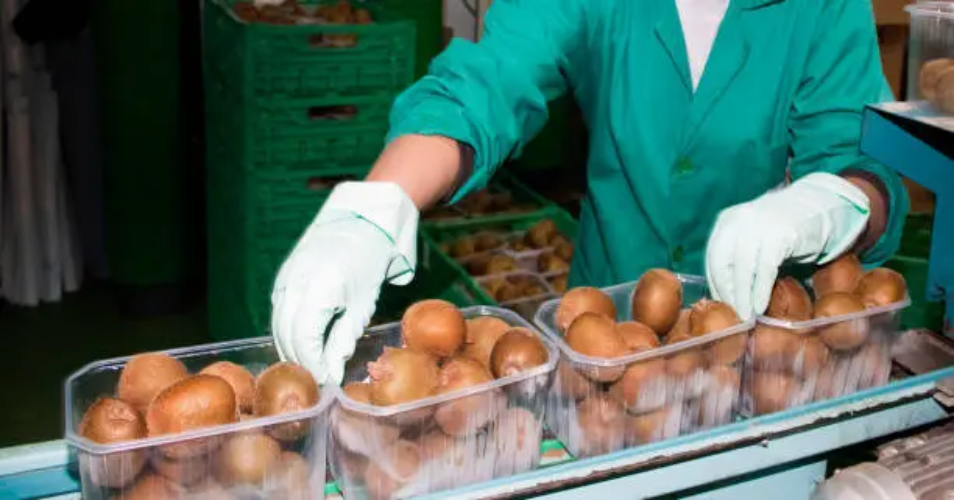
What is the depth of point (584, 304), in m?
1.224
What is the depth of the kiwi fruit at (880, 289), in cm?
128.9
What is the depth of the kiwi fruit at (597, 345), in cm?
111.0
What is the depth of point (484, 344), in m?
1.174
